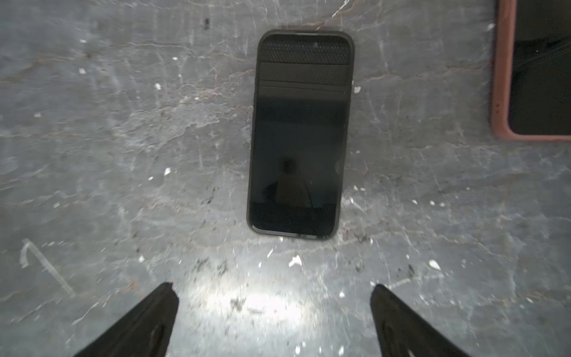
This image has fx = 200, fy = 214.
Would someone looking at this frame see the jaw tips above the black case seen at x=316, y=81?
No.
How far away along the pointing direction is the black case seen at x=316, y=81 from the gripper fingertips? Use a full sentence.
The remaining forward travel before the fingers are even with the black case seen at x=316, y=81 is 11.1 centimetres.
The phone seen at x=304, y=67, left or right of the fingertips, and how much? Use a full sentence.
The TCP must translate sideways to align with the phone seen at x=304, y=67, by 2.2 centimetres right.
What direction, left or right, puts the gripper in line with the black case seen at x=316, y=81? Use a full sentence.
From the hand's current position, the black case seen at x=316, y=81 is to the right.
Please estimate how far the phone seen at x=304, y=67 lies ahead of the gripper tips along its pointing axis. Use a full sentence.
Counting only the direction the gripper points, the phone seen at x=304, y=67 is ahead of the jaw tips by 11.6 centimetres.
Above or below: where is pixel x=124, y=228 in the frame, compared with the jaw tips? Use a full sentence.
In the frame, pixel x=124, y=228 is above the jaw tips.
